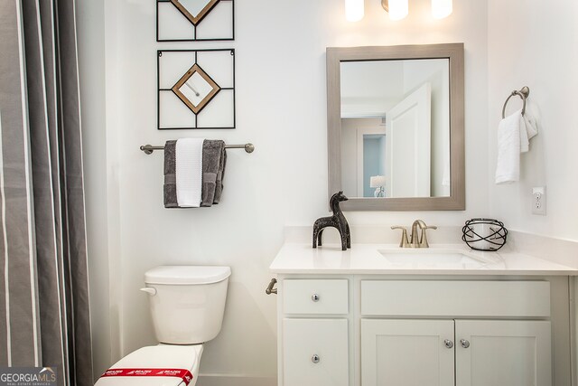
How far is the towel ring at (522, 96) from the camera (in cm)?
135.3
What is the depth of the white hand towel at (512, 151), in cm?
133.4
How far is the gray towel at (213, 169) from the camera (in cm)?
160.0
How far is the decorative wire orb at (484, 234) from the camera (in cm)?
150.7
